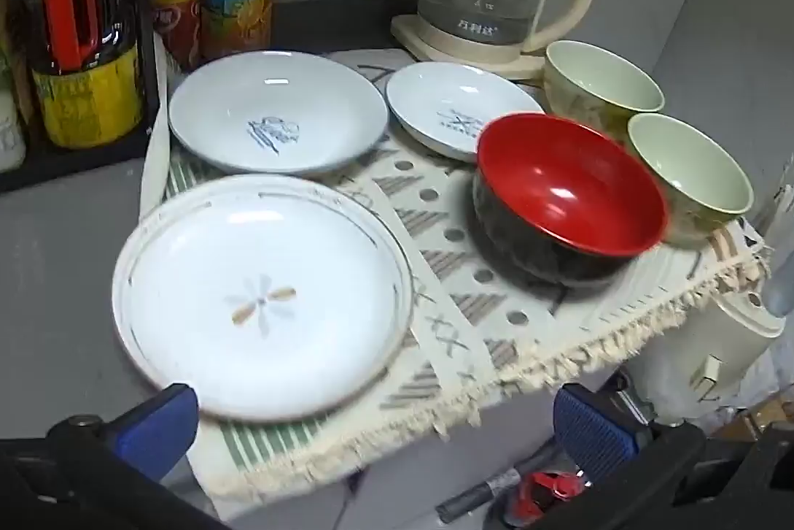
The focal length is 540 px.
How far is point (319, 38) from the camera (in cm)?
63.9
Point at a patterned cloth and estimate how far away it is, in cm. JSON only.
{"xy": [491, 333], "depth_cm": 38.2}
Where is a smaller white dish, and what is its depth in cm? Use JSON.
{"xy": [446, 102], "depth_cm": 57.5}
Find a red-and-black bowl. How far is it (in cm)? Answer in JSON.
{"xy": [563, 201], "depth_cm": 46.6}
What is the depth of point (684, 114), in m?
1.123
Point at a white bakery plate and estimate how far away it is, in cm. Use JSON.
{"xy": [267, 293], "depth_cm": 37.2}
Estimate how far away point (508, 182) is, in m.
0.455
